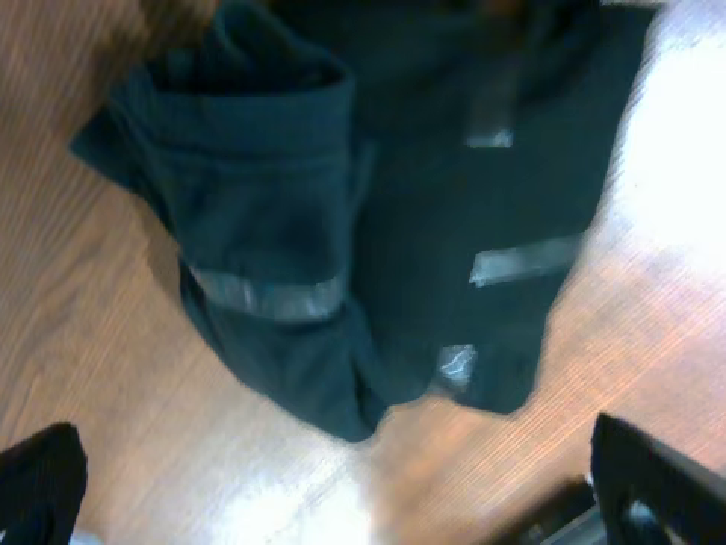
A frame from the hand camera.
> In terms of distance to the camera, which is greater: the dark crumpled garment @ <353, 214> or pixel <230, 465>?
Pixel <230, 465>.
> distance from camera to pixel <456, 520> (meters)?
0.338m.
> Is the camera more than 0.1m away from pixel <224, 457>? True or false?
True.
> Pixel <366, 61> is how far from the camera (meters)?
0.160m.
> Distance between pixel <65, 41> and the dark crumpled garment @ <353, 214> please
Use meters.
0.149m.
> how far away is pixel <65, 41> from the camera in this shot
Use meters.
0.197m.
